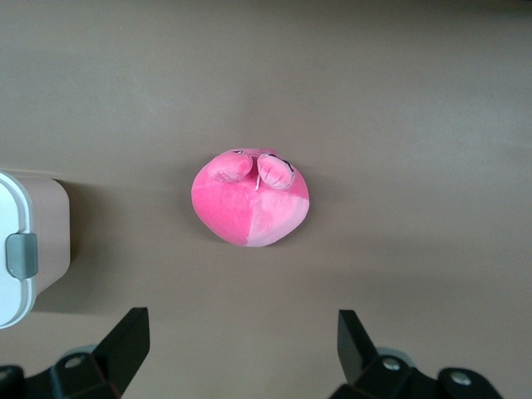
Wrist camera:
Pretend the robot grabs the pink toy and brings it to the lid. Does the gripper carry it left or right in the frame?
left
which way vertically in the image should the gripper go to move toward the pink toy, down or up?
up
